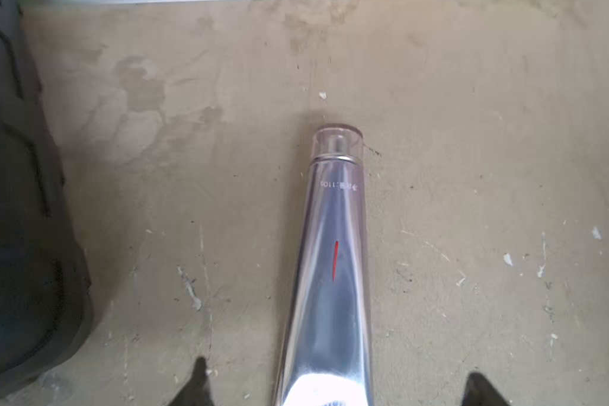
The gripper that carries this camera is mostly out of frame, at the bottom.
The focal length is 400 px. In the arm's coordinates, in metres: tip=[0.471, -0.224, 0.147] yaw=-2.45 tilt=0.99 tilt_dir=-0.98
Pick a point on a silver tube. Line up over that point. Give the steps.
Silver tube: pixel (326, 288)
Going straight down, the gripper lands at: (306, 404)
Error right in the picture ≈ 0.008 m
Error up in the picture ≈ 0.052 m
Picture right, in the arm's axes = (cos(yaw), sin(yaw)) = (cos(-2.45), sin(-2.45)) = (-0.770, -0.638)
Picture up, in the arm's axes = (-sin(yaw), cos(yaw)) = (0.638, -0.770)
Move = error right × picture right + error up × picture up = 0.008 × (-0.770, -0.638) + 0.052 × (0.638, -0.770) = (0.027, -0.045) m
New position = tip + move = (0.471, -0.224) + (0.027, -0.045) = (0.498, -0.269) m
Distance to move = √(0.027² + (-0.045)²) = 0.052 m
Already lined up (within 0.02 m)? 0.052 ≥ 0.02, so no
